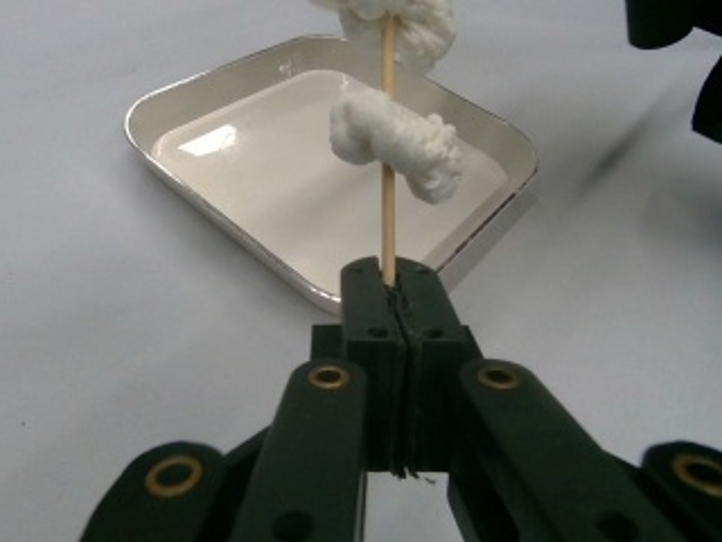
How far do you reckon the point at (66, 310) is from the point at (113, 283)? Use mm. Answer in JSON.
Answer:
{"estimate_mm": 18}
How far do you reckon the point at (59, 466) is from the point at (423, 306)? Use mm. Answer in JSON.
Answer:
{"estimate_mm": 114}
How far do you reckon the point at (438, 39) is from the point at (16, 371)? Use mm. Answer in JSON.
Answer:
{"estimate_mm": 156}
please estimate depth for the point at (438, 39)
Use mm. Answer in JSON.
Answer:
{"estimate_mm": 126}
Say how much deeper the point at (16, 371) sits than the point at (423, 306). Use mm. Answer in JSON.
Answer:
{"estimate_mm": 56}
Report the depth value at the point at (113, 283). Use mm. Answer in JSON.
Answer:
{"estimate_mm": 171}
